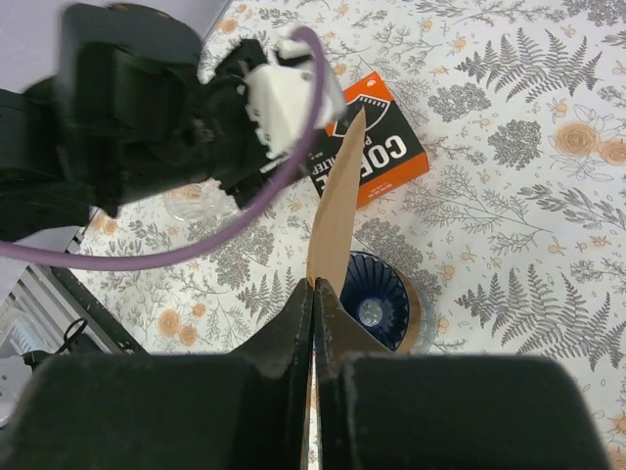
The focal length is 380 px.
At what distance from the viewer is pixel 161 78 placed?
20.6 cm

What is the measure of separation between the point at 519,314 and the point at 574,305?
52mm

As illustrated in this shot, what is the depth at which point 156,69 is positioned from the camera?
0.652 ft

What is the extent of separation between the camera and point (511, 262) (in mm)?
417

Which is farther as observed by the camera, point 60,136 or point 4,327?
point 4,327

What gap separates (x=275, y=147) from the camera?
0.936ft

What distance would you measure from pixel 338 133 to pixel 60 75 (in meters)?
0.311

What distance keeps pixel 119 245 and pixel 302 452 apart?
65.9cm

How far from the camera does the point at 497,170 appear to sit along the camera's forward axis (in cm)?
44.5

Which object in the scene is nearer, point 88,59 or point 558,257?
point 88,59

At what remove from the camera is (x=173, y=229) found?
604mm

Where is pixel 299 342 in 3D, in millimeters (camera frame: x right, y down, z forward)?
(-4, 23, 86)

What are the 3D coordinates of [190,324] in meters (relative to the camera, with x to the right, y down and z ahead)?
(-0.182, 0.123, 0.550)

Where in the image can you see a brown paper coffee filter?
(333, 210)

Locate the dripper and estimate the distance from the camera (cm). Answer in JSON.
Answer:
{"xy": [380, 299], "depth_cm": 37.2}

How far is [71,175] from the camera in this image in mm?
219

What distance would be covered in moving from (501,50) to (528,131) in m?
0.119

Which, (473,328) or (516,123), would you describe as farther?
(516,123)

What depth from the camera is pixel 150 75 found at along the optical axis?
0.202 metres
